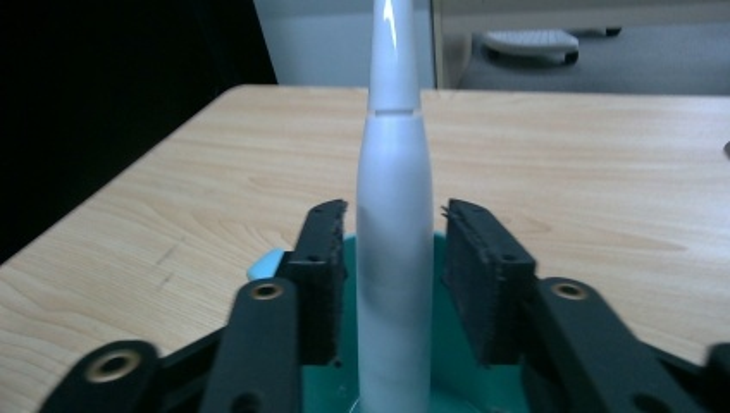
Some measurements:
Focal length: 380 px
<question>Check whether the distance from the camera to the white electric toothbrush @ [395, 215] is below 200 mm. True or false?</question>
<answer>True.</answer>
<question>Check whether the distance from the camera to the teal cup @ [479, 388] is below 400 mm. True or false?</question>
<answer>True.</answer>
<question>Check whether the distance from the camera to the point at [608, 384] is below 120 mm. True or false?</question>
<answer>True.</answer>
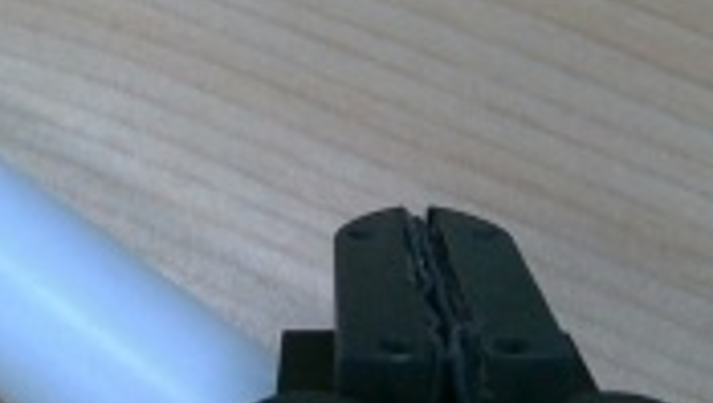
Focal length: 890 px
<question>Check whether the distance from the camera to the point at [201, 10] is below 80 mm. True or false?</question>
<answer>False.</answer>
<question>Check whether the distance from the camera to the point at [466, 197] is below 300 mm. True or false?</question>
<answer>True.</answer>
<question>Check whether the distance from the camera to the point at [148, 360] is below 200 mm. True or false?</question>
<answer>True.</answer>
